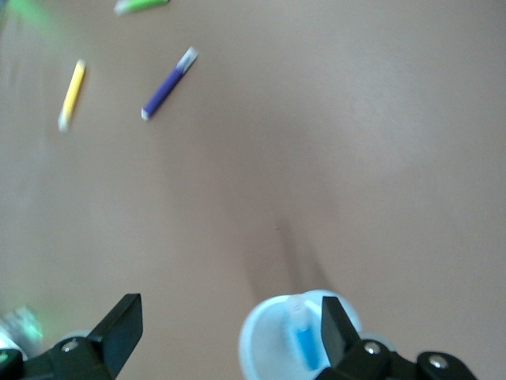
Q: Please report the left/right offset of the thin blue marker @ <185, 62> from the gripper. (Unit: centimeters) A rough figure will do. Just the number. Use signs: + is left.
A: 10
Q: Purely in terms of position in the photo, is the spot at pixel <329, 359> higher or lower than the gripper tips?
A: lower
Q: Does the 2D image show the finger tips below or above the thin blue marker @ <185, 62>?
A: below
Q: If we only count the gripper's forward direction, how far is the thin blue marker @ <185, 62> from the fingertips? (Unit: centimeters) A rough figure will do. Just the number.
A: 34
